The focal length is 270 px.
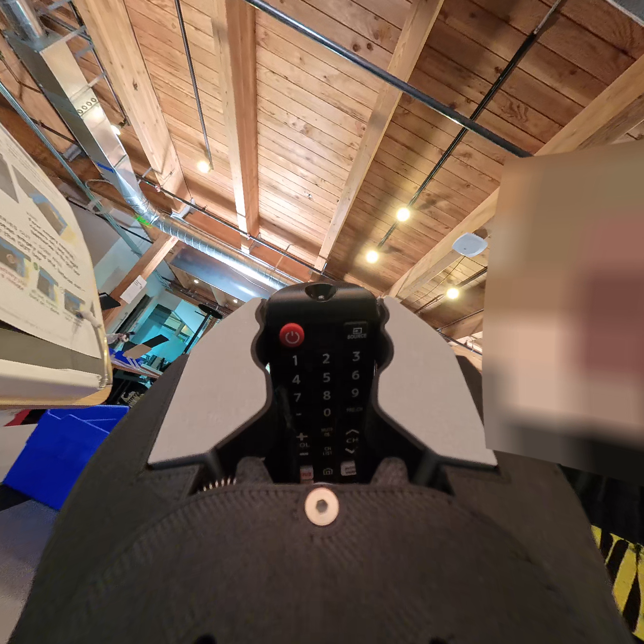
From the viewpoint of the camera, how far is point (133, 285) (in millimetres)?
4104

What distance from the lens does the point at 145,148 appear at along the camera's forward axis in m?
3.308

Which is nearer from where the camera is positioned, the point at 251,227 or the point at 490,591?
the point at 490,591

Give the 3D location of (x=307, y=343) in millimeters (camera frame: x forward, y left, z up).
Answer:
(105, 6, -8)

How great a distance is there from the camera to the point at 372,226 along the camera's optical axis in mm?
3411

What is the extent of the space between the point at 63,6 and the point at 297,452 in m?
4.520

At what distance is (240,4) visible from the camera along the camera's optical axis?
187.5 centimetres

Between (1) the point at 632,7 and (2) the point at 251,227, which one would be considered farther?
(2) the point at 251,227

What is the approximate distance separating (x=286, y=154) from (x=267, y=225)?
1446mm

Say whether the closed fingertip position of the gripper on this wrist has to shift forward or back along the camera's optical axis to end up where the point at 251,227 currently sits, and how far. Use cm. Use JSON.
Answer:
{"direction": "forward", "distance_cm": 393.4}

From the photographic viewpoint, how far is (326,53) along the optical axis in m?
2.078

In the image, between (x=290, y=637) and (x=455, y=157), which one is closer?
(x=290, y=637)

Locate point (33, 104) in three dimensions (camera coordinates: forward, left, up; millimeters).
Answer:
(3647, 3891, 2940)

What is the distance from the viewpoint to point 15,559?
258mm

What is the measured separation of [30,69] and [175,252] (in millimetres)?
2622

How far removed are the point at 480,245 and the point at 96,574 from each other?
2.895m

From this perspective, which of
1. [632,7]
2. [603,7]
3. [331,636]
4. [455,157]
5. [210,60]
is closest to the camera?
[331,636]

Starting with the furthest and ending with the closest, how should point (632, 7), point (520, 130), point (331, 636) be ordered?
point (520, 130) > point (632, 7) > point (331, 636)

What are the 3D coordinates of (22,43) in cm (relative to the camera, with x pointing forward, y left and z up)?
(214.3, 237.1, 220.6)

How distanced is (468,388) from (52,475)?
0.510m

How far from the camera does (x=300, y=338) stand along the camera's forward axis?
4.09 inches

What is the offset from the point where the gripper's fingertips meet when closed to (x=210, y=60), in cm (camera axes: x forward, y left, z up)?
(234.1, 102.9, 239.4)

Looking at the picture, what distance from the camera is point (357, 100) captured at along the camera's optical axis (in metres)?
2.271

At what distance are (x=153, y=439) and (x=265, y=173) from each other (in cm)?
387.9

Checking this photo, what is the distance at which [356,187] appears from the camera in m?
2.558

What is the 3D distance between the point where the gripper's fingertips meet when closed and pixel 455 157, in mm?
2840

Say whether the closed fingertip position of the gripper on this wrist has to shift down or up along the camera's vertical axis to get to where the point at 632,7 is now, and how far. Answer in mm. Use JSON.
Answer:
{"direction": "up", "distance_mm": 1039}
